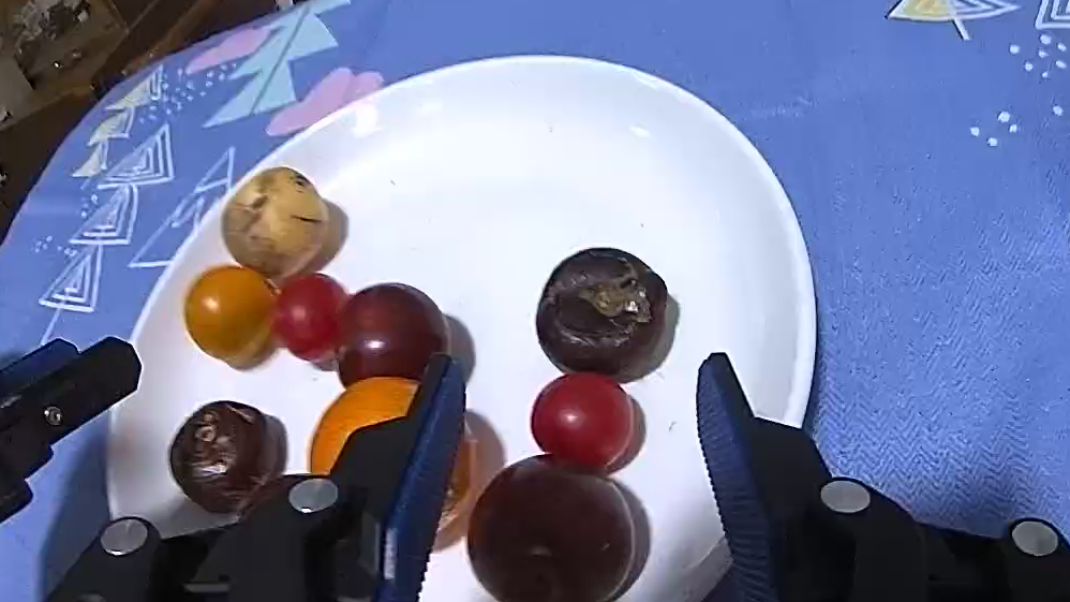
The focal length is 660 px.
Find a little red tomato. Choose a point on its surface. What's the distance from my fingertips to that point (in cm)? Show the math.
Where the fingertips would meet: pixel (588, 386), depth ≈ 12.9 cm
Little red tomato: pixel (582, 420), depth ≈ 16.3 cm
Ahead = object depth - fingertip depth = 16.3 - 12.9 = 3.4 cm
Right of the fingertips ≈ -0.1 cm
Down from the fingertips ≈ 1.8 cm
Total distance = √(ahead² + right² + down²) = √(3.4² + (-0.1)² + 1.8²) = 3.8 cm
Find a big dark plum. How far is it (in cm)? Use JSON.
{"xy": [555, 532], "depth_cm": 13.2}
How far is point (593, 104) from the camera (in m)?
0.256
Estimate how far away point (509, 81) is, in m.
0.274
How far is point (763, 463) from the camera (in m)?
0.081
